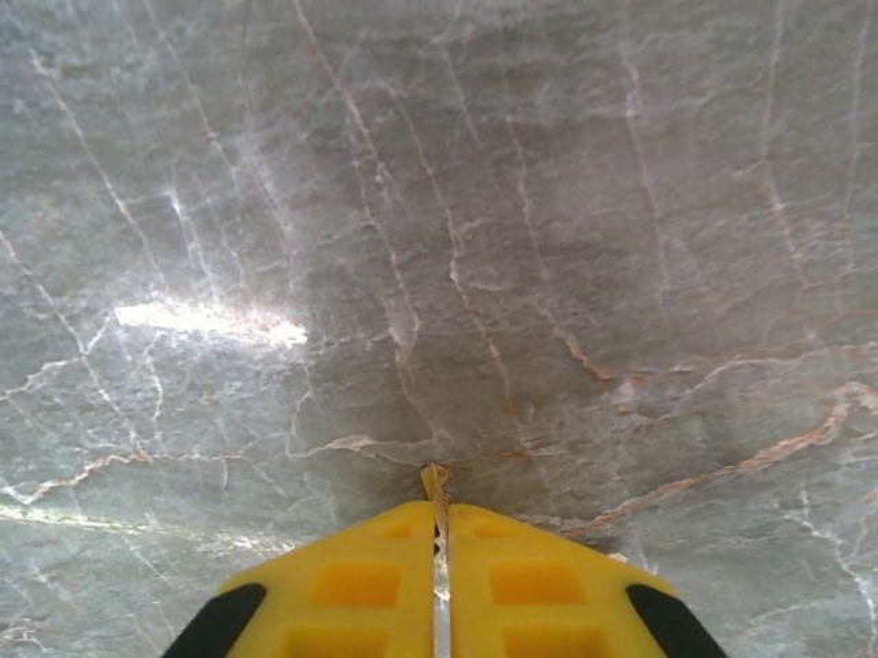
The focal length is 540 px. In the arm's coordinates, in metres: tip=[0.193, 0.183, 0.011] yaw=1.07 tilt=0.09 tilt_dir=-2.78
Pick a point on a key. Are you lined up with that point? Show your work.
Key: at (435, 480)
Going straight down, the gripper lands at: (446, 524)
Offset right in the picture ~ -0.002 m
Offset up in the picture ~ 0.010 m
Picture right, in the arm's axes = (cos(yaw), sin(yaw)) = (cos(1.07), sin(1.07)) = (0.480, 0.877)
Picture up, in the arm's axes = (-sin(yaw), cos(yaw)) = (-0.877, 0.480)
Move = offset right * picture right + offset up * picture up = -0.002 * (0.480, 0.877) + 0.010 * (-0.877, 0.480) = (-0.010, 0.003) m
New position = tip + move = (0.193, 0.183) + (-0.010, 0.003) = (0.183, 0.186) m
Length of the move = sqrt((-0.010)**2 + 0.003**2) = 0.010 m
Lined up (within 0.02 m)? 0.010 < 0.02, so yes
